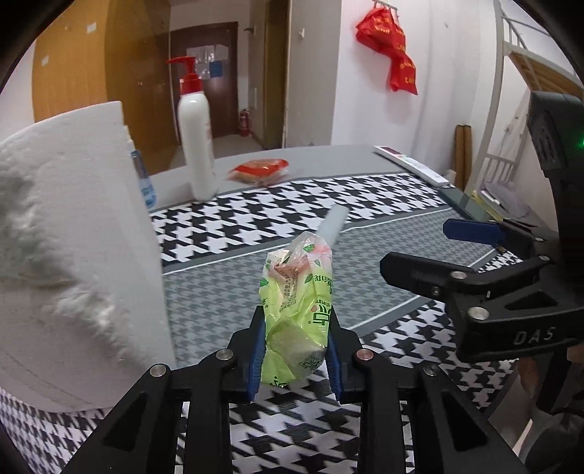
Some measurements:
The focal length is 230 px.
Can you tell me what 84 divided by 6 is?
84 divided by 6 is 14.
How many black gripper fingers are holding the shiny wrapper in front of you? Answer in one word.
Two
What's the range from the camera to the green tissue pack at (296, 310)? (Unit: inches) Answer in JSON.
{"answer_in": 4.1}
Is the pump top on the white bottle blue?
No, the pump top on the white bottle is red.
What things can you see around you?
A shiny wrapped packet, a white bottle, an orange-red packet, a patterned tabletop and a doorway
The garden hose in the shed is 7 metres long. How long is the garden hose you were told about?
7 metres
What distance is pixel (420, 184) from the camera at? (Unit: inches) Answer in JSON.
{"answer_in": 14.2}
